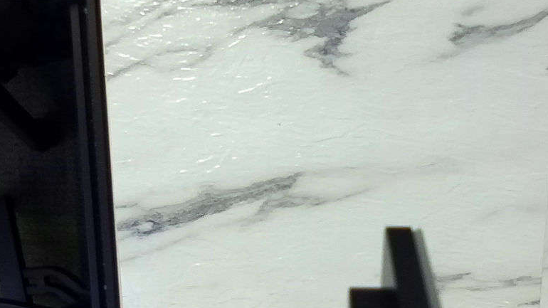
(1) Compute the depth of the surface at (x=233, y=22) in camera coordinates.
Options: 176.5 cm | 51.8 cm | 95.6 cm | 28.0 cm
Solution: 51.8 cm
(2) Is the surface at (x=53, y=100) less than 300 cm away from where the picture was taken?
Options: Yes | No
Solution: Yes
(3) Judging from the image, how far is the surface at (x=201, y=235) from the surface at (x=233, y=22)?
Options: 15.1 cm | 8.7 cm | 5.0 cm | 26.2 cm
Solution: 15.1 cm
